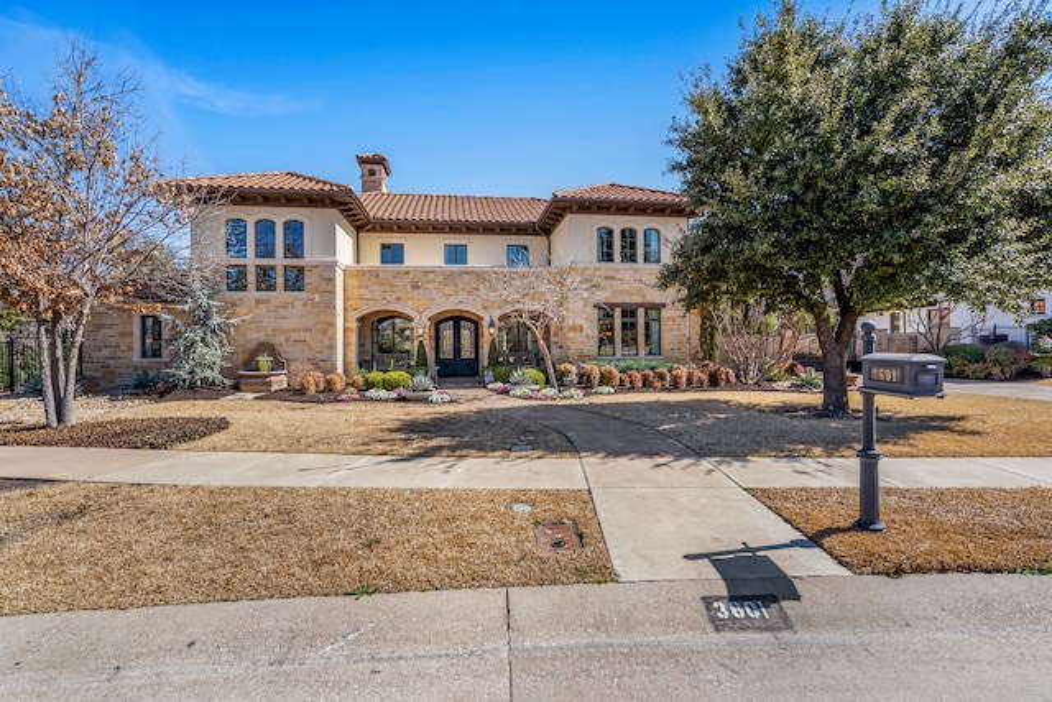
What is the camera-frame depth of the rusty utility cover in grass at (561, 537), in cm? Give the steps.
Edge pixels: (536, 540), (580, 538)
Real size across the view ≈ 38.5 cm
Apparent size = √((580 - 536)² + (540 - 538)²) = 44 px
Focal length ≈ 510 px
Distance = focal length · real size / apparent size = 510 · 38.5 / 44 = 446.2 cm
